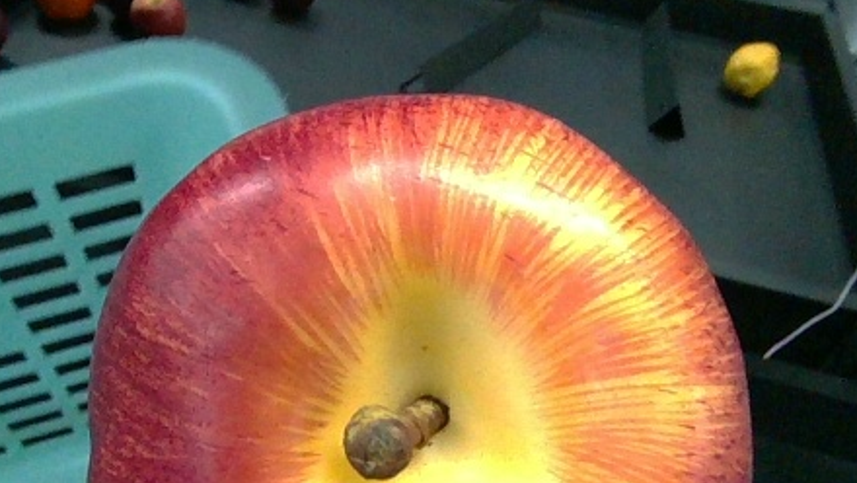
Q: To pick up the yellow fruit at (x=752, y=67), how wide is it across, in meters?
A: Roughly 0.072 m.
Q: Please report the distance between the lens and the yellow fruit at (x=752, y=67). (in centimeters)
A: It's about 107.4 cm away.
